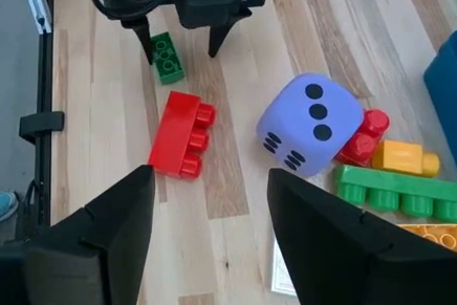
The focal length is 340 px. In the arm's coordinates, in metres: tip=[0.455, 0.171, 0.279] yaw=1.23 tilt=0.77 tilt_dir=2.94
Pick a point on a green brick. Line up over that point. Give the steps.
Green brick: at (166, 58)
Where the gripper would land: (223, 240)
Offset right in the picture ≈ -0.062 m
Offset up in the picture ≈ 0.219 m
Picture right, in the arm's axes = (cos(yaw), sin(yaw)) = (cos(1.23), sin(1.23)) = (0.334, 0.942)
Picture up, in the arm's axes = (-sin(yaw), cos(yaw)) = (-0.942, 0.334)
Move = offset right * picture right + offset up * picture up = -0.062 * (0.334, 0.942) + 0.219 * (-0.942, 0.334) = (-0.227, 0.015) m
New position = tip + move = (0.455, 0.171) + (-0.227, 0.015) = (0.228, 0.186) m
Distance to move = sqrt((-0.227)^2 + 0.015^2) = 0.227 m
Lined up already (within 0.02 m)? 0.227 >= 0.02, so no
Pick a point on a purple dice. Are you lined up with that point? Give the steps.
Purple dice: at (310, 121)
Where the gripper would land: (223, 240)
Offset right in the picture ≈ 0.089 m
Offset up in the picture ≈ 0.103 m
Picture right, in the arm's axes = (cos(yaw), sin(yaw)) = (cos(1.23), sin(1.23)) = (0.334, 0.942)
Picture up, in the arm's axes = (-sin(yaw), cos(yaw)) = (-0.942, 0.334)
Move = offset right * picture right + offset up * picture up = 0.089 * (0.334, 0.942) + 0.103 * (-0.942, 0.334) = (-0.067, 0.118) m
New position = tip + move = (0.455, 0.171) + (-0.067, 0.118) = (0.388, 0.289) m
Distance to move = sqrt((-0.067)^2 + 0.118^2) = 0.136 m
Lined up (within 0.02 m)? 0.136 >= 0.02, so no
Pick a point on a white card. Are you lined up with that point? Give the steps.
White card: at (282, 284)
Where the gripper would land: (223, 240)
Offset right in the picture ≈ 0.056 m
Offset up in the picture ≈ -0.043 m
Picture right, in the arm's axes = (cos(yaw), sin(yaw)) = (cos(1.23), sin(1.23)) = (0.334, 0.942)
Picture up, in the arm's axes = (-sin(yaw), cos(yaw)) = (-0.942, 0.334)
Move = offset right * picture right + offset up * picture up = 0.056 * (0.334, 0.942) + (-0.043) * (-0.942, 0.334) = (0.059, 0.038) m
New position = tip + move = (0.455, 0.171) + (0.059, 0.038) = (0.514, 0.209) m
Distance to move = sqrt(0.059^2 + 0.038^2) = 0.070 m
Lined up (within 0.02 m)? 0.070 >= 0.02, so no
